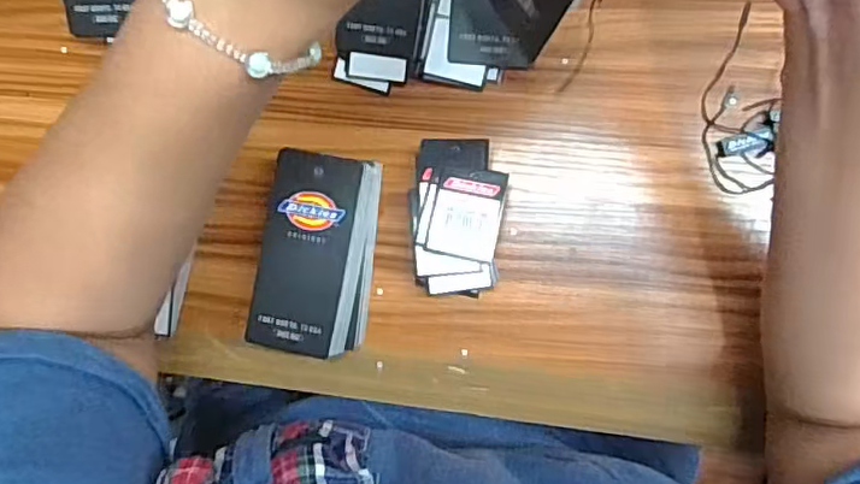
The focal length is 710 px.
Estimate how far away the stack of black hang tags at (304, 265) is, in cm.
40.5
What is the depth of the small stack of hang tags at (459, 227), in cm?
40.1
